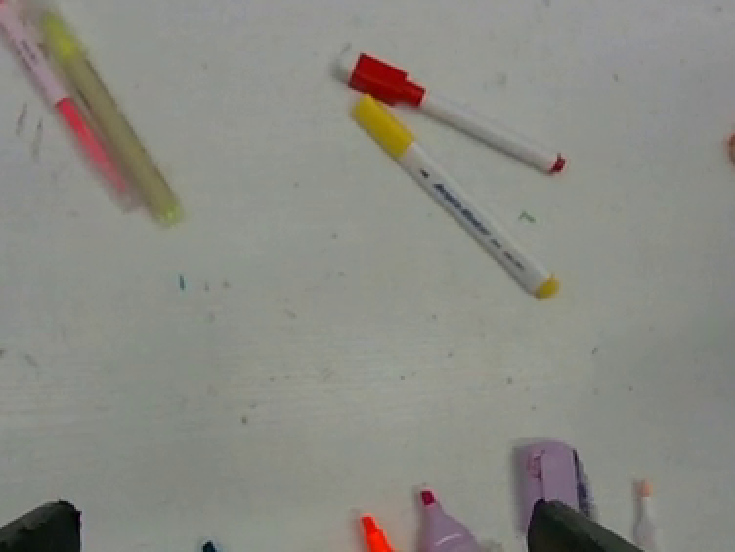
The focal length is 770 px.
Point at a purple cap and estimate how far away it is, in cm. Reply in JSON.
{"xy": [554, 482], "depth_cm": 32.2}
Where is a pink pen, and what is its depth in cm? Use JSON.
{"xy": [34, 57], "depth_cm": 31.8}
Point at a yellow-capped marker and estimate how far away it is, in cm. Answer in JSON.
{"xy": [460, 198], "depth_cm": 33.9}
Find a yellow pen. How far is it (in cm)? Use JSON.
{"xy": [100, 96], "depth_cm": 31.8}
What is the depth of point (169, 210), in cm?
32.2
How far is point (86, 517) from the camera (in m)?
0.304
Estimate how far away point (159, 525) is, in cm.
30.8
